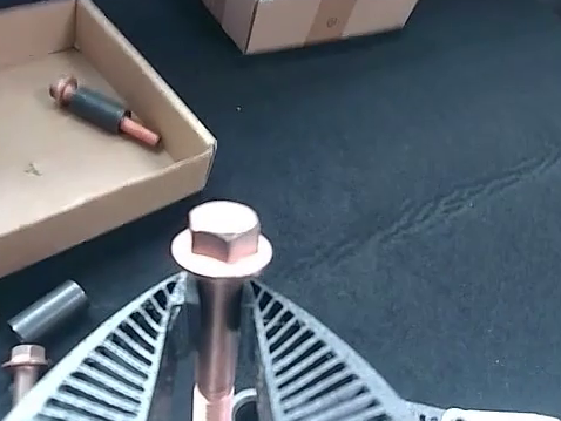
Less than 300 millimetres between the lens and the copper bolt at (214, 343)? Yes or no? Yes.
Depth of pixel (558, 348) from the viewer? Use mm. Roughly is fine. 338 millimetres.
Pixel (105, 124) vs pixel (444, 178), which is nearer the lens? Pixel (105, 124).
What's the range from the camera to pixel (156, 126)? Use mm. Roughly is fine. 344 millimetres.
What is the distance between the copper bolt at (214, 343) and pixel (558, 348), measured point to point? Use mm. Roughly is fine. 292 millimetres.
Kindly provide the distance between pixel (309, 156) and pixel (433, 206). Use mm. Roughly is fine. 98 millimetres.
How far apart, point to point, are pixel (288, 168) and pixel (444, 178)? Use mm. Roughly is fine. 127 millimetres.
